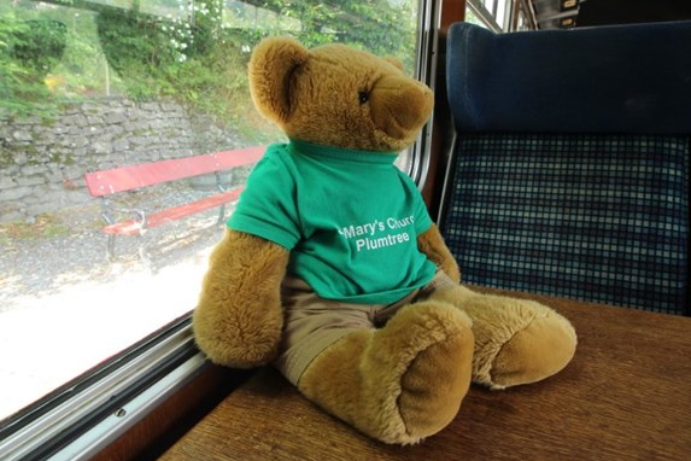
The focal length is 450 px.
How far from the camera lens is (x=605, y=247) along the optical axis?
4.37 ft

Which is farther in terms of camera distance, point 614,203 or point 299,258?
point 614,203

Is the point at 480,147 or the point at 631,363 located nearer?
the point at 631,363

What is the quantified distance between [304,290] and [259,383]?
16 centimetres

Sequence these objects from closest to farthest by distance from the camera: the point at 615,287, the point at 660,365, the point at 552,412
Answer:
the point at 552,412 < the point at 660,365 < the point at 615,287

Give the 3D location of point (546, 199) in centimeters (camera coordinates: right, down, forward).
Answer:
(64, -10, 141)

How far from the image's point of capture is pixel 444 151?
1.85 metres

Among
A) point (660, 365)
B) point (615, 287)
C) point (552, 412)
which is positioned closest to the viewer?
point (552, 412)

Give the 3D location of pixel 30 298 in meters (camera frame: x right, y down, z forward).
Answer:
(-0.47, 0.10, 0.68)

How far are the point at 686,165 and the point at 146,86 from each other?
1459 millimetres

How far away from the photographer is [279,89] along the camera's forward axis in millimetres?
704

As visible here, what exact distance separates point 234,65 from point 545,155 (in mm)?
1018

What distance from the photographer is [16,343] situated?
66 cm

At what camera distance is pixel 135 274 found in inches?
32.7

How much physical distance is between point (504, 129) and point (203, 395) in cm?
122

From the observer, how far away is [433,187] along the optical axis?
1867 mm

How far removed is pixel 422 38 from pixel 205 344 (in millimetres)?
1640

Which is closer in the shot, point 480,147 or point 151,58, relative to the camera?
point 151,58

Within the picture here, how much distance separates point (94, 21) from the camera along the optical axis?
666mm

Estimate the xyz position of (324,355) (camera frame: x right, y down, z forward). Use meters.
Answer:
(-0.03, 0.17, 0.64)

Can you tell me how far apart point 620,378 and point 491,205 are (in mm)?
786

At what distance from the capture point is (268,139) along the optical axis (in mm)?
1128

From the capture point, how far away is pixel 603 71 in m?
1.29
